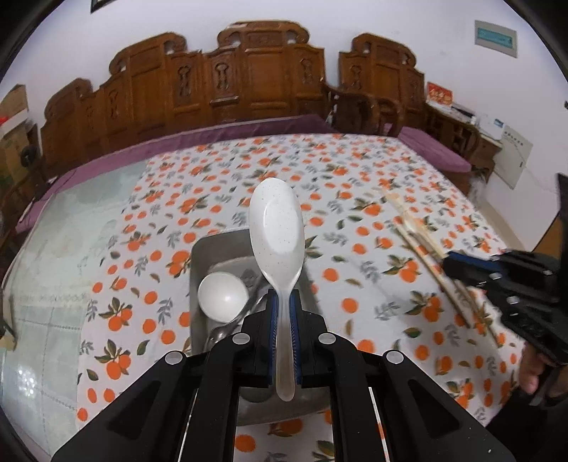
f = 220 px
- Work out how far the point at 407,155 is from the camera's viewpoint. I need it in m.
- About 0.576 m.
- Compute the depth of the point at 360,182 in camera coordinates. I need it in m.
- About 0.439 m.
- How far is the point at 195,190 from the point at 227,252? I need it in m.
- About 0.211 m.
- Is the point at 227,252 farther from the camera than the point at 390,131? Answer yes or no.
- No.
